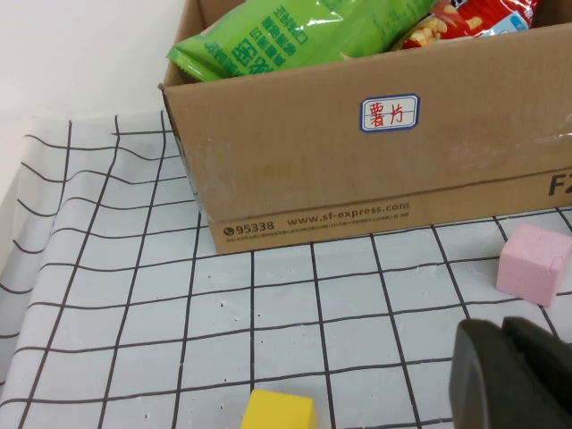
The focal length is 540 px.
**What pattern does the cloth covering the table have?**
It has a grid of thin dark lines on a white background.

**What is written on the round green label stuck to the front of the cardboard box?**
The label on the box is not round and green; it is a white rectangle with a blue border and red Chinese characters.

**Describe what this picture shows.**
A cardboard box holding snack bags sits on a white cloth with a dark grid pattern, with a pink block and a yellow block nearby and part of a dark gripper in the lower right corner.

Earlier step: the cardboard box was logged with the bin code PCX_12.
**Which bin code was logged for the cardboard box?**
PCX_12

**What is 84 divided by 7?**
12

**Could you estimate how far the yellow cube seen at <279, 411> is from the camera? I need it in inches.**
About 11.4 in from the camera.

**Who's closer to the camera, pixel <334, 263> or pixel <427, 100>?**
Closer: pixel <427, 100>

